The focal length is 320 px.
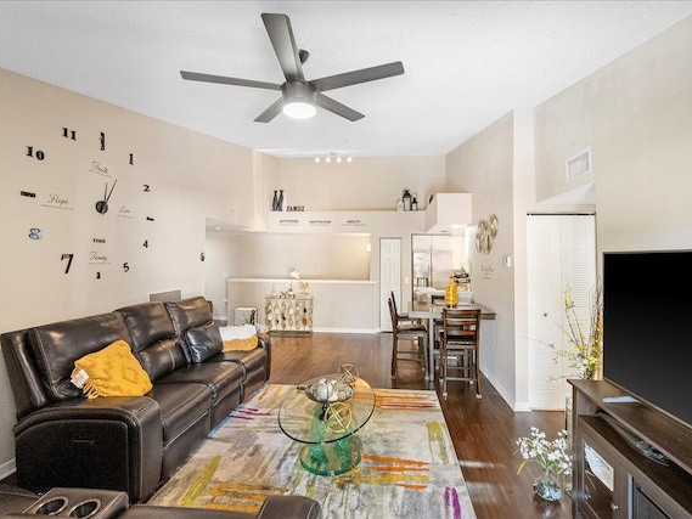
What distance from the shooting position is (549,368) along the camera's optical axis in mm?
3347

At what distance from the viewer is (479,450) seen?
8.63 ft

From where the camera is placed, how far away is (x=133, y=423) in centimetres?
203

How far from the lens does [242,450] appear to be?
2.68 meters

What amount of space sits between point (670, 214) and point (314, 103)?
2358 millimetres

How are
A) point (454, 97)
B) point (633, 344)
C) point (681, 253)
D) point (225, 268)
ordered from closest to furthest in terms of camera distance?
point (681, 253) < point (633, 344) < point (454, 97) < point (225, 268)

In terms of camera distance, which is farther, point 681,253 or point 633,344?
point 633,344

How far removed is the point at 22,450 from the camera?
6.95ft

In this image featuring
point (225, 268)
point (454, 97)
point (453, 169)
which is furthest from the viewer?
point (225, 268)

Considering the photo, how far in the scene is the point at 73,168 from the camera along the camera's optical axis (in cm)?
306

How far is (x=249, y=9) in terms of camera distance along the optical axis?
2.07m

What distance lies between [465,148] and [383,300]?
3.34m

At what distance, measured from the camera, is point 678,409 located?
4.27ft

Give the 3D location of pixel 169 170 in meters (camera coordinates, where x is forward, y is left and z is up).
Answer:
(4.12, 2.16, 1.10)

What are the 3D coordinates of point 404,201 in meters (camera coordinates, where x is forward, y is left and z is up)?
(6.78, -1.25, 1.23)

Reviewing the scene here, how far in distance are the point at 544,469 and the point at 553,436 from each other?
85 centimetres

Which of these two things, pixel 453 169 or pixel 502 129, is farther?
pixel 453 169

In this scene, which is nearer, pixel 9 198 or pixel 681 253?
pixel 681 253

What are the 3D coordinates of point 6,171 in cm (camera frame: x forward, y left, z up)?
(261, 258, 67)

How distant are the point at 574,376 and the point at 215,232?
21.8ft

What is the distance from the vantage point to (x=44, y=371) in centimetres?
225

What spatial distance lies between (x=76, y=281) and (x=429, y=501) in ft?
11.2

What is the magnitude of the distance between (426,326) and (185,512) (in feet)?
12.5
